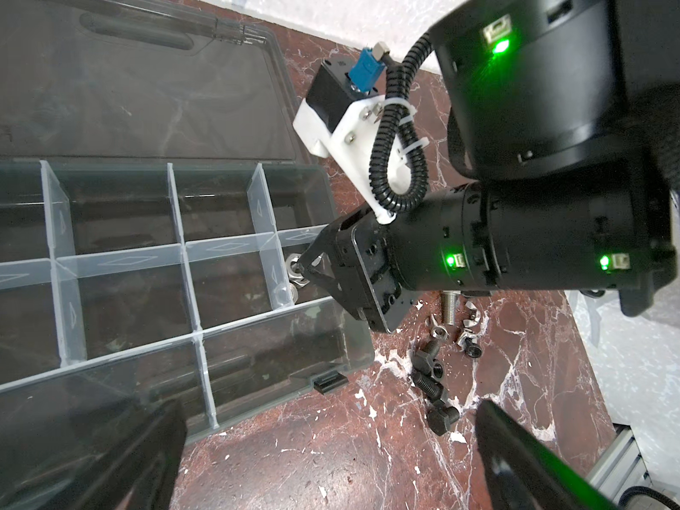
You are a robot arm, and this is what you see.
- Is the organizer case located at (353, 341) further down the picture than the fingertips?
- No.
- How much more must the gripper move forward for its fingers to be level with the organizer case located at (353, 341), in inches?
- 6.9 inches.
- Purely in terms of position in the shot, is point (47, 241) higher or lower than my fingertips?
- Higher.
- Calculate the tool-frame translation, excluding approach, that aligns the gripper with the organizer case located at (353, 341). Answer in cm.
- Right by 2.4 centimeters; down by 13.0 centimeters.
